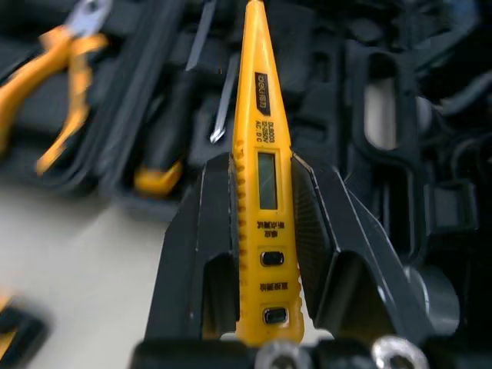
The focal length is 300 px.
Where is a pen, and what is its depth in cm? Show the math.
Pixel: (266, 192)
Edges: (235, 173), (290, 172)
Size in the image = sqrt((290 - 235)^2 + (173 - 172)^2) = 55 px
True size: about 1.6 cm
Distance = focal length * true size / size in the image = 300 * 1.6 / 55 = 8.7 cm
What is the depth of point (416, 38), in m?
0.257
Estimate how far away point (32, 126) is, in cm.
18.0
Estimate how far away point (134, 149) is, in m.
0.181
